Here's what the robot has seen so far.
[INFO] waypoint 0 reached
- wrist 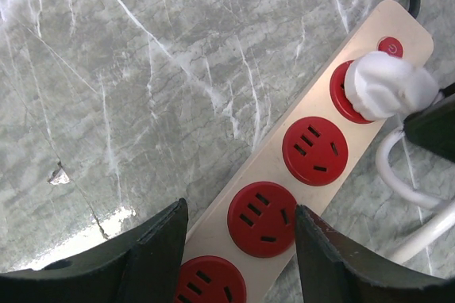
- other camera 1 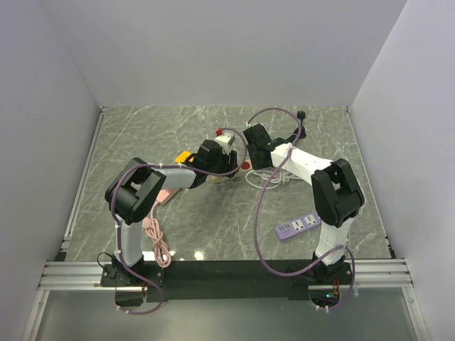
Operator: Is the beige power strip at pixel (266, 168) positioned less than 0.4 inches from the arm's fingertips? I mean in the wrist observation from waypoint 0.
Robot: No
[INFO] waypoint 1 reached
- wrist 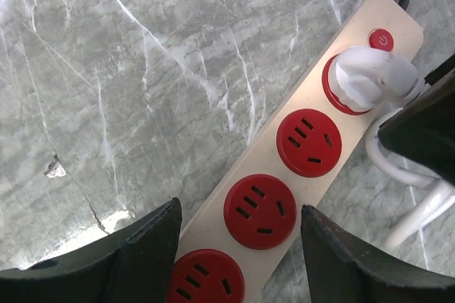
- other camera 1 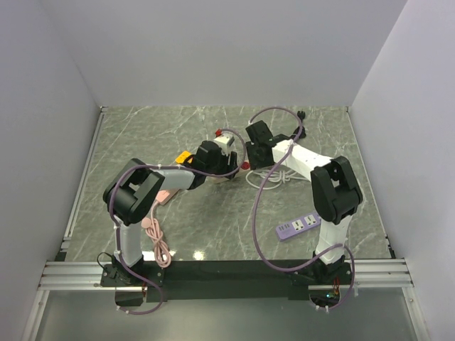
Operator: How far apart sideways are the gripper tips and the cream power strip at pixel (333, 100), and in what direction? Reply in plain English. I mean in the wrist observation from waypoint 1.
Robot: With respect to the gripper tips, the lateral displacement of the cream power strip at pixel (333, 100) is 1.9 inches to the right.
